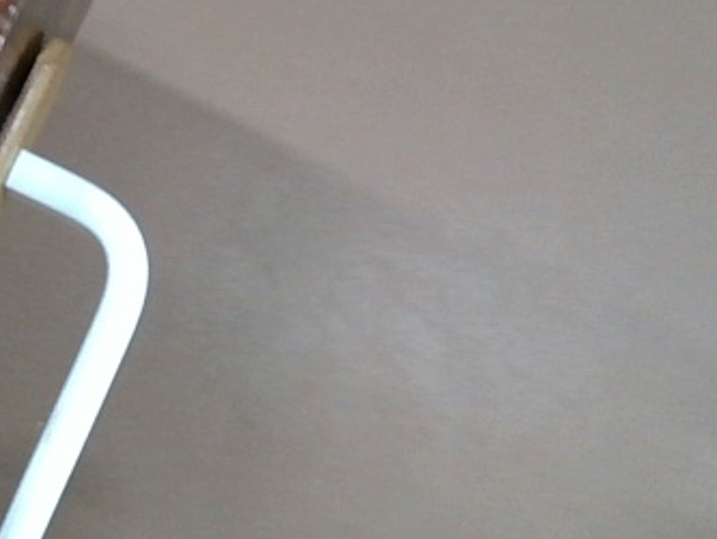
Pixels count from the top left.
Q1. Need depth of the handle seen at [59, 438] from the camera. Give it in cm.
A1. Around 13.2cm.

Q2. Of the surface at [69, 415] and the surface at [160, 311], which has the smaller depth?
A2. The surface at [69, 415] is in front.

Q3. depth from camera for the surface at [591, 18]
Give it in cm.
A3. That's 36.8cm.

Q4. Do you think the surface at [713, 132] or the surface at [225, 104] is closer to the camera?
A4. The nearer one is the surface at [225, 104].

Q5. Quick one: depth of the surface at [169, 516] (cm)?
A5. Looks like 29.9cm.

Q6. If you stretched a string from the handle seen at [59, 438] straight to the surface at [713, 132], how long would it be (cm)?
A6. My estimate is 33.6cm.

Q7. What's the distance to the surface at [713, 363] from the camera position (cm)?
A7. Estimated at 38.3cm.

